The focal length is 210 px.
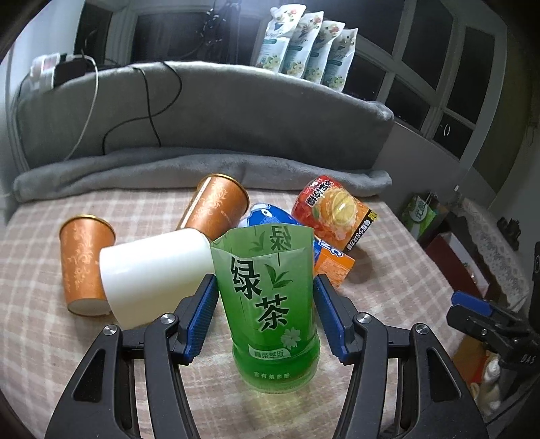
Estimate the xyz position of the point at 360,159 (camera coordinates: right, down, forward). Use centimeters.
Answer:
(22.5, -15.5, 44.1)

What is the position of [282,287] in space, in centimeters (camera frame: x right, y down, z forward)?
(0.8, 2.9, 9.3)

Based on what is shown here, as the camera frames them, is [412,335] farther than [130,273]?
No

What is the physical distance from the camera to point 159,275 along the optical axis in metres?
0.14

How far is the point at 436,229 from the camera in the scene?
628mm

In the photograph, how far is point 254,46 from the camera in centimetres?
48.0

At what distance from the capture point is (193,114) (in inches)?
11.24

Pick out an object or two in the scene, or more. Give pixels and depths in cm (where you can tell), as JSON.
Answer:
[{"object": "checked cloth", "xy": [40, 337]}, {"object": "white cup", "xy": [152, 266], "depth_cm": 13.5}, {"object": "grey blanket", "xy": [202, 169], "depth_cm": 30.9}, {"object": "bottle", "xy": [271, 304], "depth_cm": 9.4}]

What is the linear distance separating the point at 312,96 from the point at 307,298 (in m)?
0.35

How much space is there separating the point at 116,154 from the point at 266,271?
0.34 meters

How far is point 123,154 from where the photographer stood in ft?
0.90

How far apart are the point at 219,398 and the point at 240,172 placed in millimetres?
311

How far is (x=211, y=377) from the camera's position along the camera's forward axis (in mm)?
139

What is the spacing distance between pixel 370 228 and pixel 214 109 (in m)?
0.34

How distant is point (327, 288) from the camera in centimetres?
10.1

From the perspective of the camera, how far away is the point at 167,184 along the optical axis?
0.990ft

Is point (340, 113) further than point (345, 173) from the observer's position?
No

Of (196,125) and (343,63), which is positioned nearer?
(196,125)
